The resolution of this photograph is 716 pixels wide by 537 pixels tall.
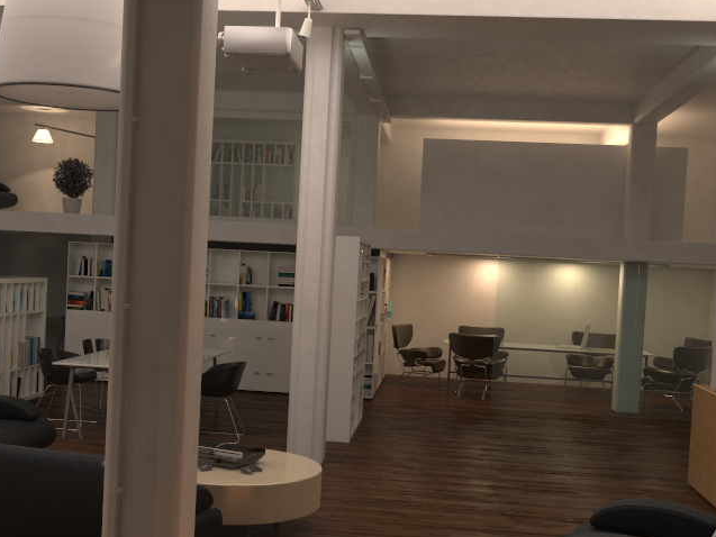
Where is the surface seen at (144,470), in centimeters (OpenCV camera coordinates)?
(-110, 104, 507)

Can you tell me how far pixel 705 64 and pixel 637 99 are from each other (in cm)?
430

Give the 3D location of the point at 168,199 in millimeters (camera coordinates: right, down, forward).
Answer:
(-966, -351, 5061)

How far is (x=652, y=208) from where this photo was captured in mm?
17851

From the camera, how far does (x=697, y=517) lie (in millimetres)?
6593

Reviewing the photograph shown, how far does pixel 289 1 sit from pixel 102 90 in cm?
323

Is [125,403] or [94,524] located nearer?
[125,403]

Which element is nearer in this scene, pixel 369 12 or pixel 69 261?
pixel 369 12

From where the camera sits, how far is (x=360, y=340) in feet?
47.3

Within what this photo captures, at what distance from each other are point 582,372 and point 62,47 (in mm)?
11420

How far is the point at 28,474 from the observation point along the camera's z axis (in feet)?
19.0

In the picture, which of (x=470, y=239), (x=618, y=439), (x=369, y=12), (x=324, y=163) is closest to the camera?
(x=369, y=12)

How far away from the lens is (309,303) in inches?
446

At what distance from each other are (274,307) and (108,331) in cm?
304

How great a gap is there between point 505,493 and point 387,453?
2.26m

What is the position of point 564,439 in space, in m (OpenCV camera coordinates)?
(2.94, 2.44, 14.20)

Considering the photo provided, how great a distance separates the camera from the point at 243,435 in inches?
517

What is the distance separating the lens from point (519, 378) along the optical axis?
55.8 ft

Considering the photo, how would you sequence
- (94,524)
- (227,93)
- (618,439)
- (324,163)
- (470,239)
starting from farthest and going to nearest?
(227,93) > (470,239) > (618,439) > (324,163) > (94,524)

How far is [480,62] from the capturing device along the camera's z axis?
14490 millimetres

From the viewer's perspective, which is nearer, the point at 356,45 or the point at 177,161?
the point at 177,161

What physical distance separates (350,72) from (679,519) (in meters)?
8.84

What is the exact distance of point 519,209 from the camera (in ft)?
59.2
